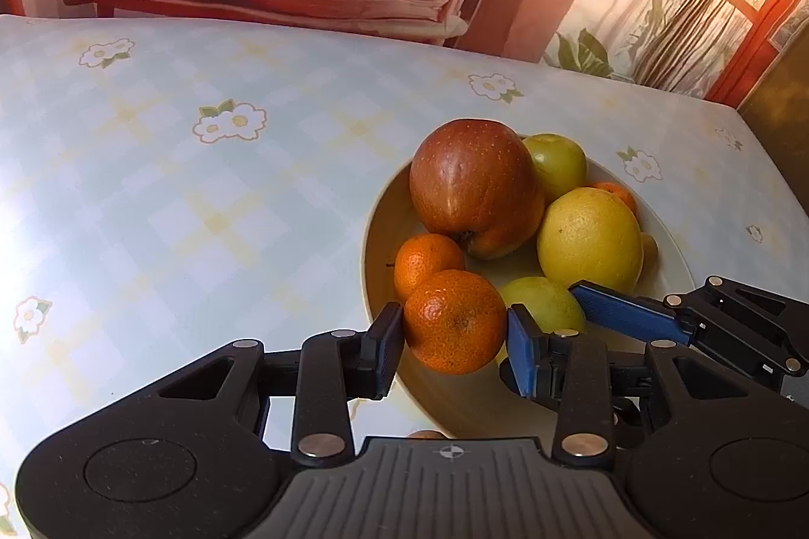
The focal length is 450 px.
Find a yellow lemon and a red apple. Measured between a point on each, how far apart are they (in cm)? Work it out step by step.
Yellow lemon: pixel (590, 237), depth: about 20.2 cm
Red apple: pixel (474, 187), depth: about 19.8 cm
Difference in the image plane: about 6.0 cm
Depth difference = 20.2 - 19.8 = 0.4 cm
Distance = sqrt(difference in the image plane^2 + depth difference^2) = sqrt(6.0^2 + 0.4^2) = 6.0 cm
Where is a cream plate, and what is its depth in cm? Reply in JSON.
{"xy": [381, 222], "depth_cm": 20.3}
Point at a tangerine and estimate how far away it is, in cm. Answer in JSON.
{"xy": [456, 321], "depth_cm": 13.8}
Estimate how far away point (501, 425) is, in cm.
17.4
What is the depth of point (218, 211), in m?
0.206
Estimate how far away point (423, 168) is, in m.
0.208
